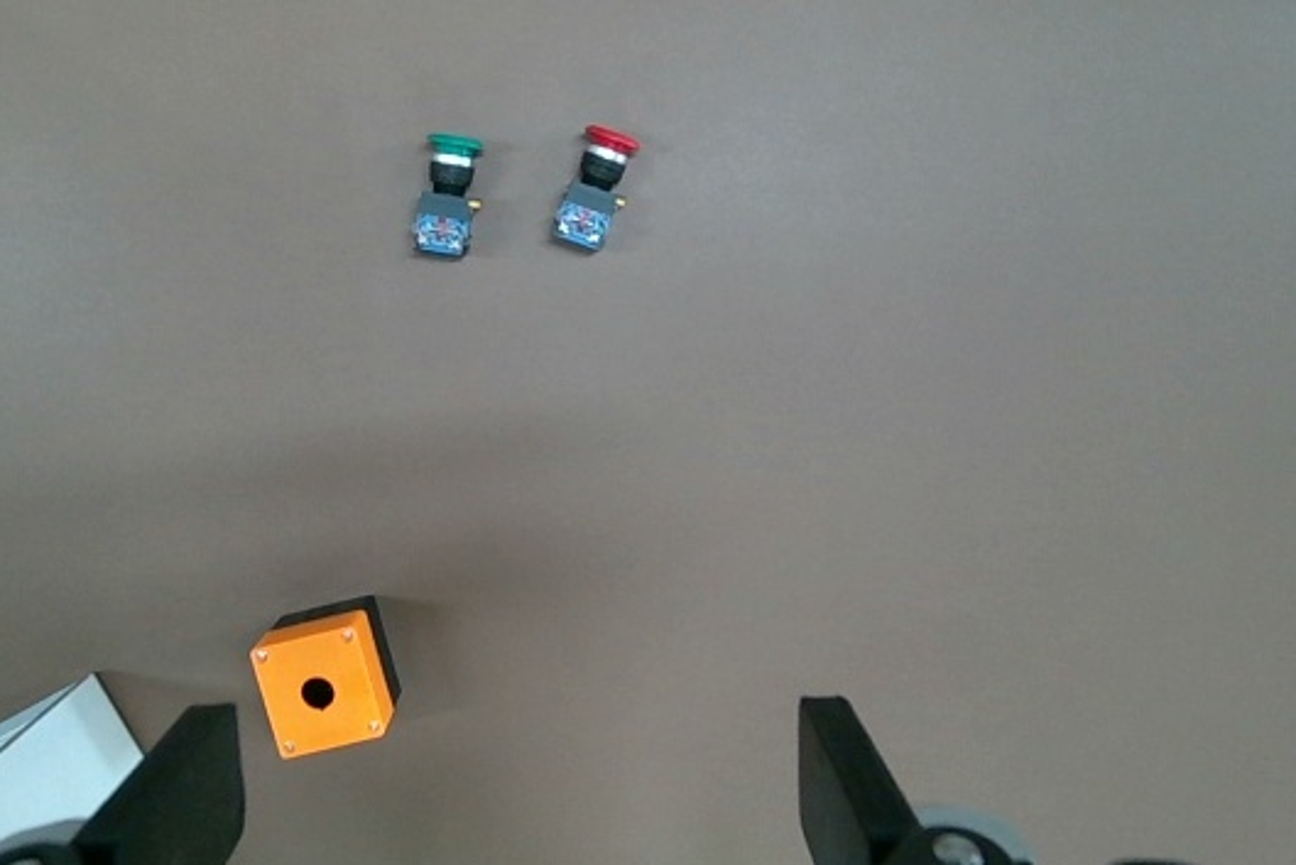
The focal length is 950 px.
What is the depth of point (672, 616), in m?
0.69
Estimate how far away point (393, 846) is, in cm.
70.8
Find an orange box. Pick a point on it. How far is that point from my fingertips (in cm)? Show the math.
Where the fingertips would meet: at (521, 716), depth ≈ 16.4 cm
Orange box: at (324, 672), depth ≈ 62.7 cm
Forward = object depth - fingertip depth = 62.7 - 16.4 = 46.3 cm
Right of the fingertips ≈ -16.1 cm
Down from the fingertips ≈ 14.0 cm
Straight-line distance = sqrt(forward^2 + right^2 + down^2) = sqrt(46.3^2 + (-16.1)^2 + 14.0^2) = 51.0 cm
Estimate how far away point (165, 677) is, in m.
0.69
